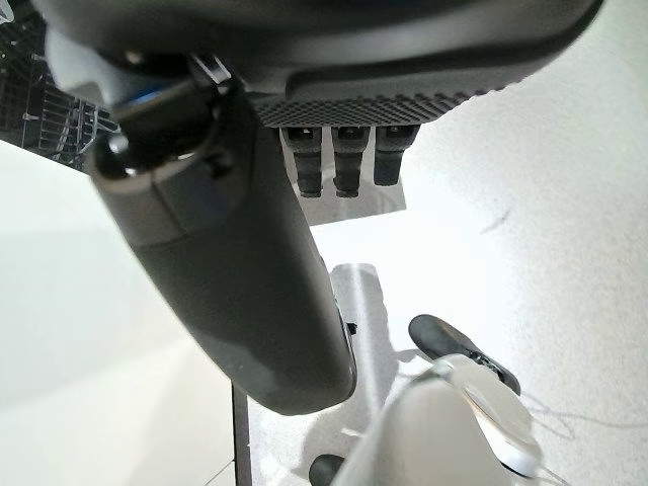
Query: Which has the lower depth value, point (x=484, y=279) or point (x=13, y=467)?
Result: Point (x=13, y=467) is closer to the camera.
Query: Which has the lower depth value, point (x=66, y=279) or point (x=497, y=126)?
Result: Point (x=66, y=279) is closer to the camera.
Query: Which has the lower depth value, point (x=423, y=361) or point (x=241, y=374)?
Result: Point (x=241, y=374) is closer to the camera.
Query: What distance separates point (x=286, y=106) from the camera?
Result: Around 0.073 m.
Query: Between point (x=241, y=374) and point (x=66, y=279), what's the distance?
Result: Estimated: 0.384 m.
